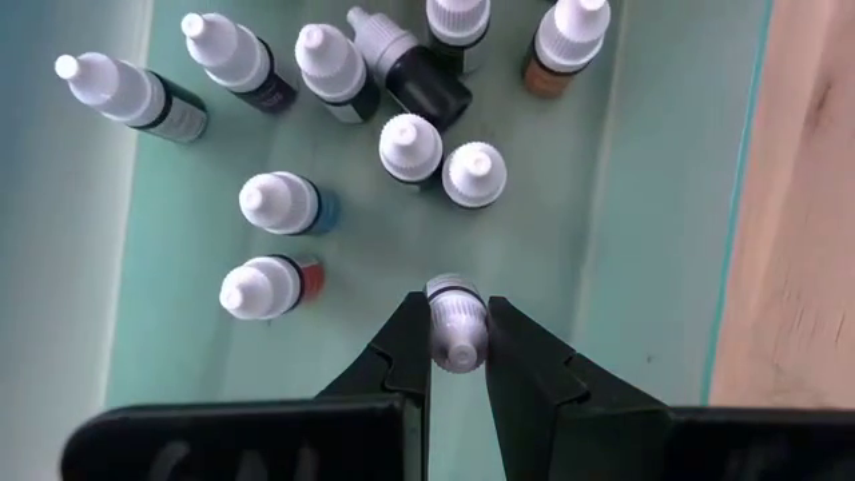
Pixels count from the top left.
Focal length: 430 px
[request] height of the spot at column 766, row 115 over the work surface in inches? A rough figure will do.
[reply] Relative to the work surface, the height of the spot at column 766, row 115 is 0 inches.
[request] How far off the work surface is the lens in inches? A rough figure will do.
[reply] The lens's height over the work surface is 6 inches.
